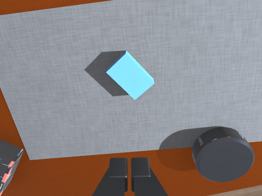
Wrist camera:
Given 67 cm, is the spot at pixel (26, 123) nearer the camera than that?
Yes.
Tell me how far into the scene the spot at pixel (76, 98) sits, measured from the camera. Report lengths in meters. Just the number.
0.308
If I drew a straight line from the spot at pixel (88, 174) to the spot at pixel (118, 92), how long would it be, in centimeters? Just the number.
17.1
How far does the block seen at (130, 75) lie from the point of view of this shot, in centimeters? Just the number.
27.2
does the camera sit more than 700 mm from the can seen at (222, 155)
No.
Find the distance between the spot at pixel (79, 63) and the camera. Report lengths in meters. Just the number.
0.286
